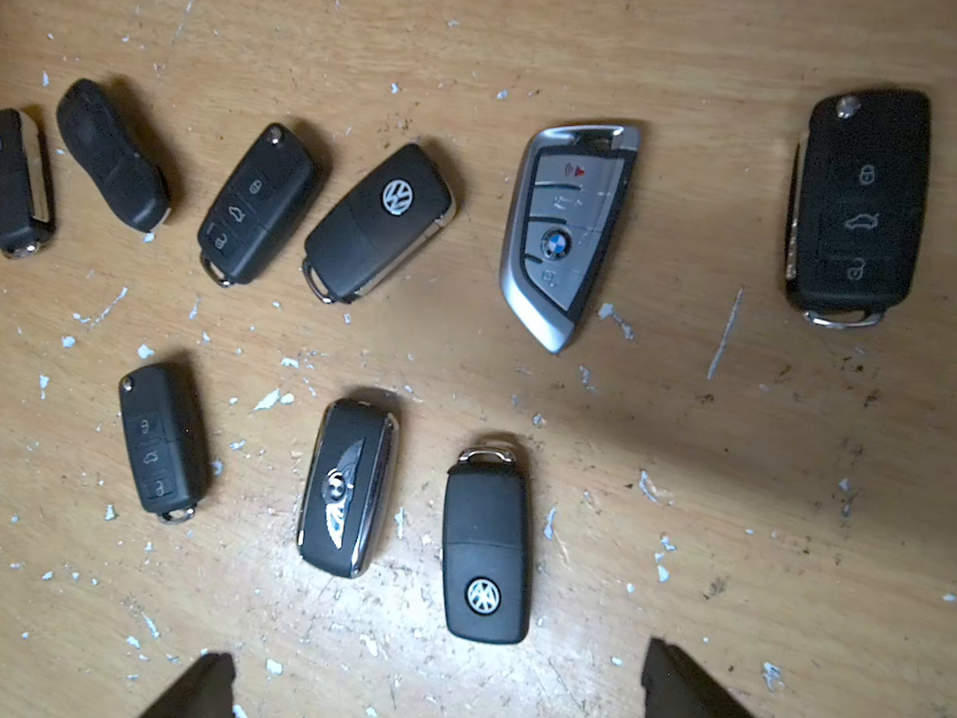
> what sideways move puts the gripper in line with the Volkswagen key fob?
2.0 centimetres to the right
> How far forward along the tool axis does the Volkswagen key fob sit relative to the gripper's fingertips?
7.5 centimetres
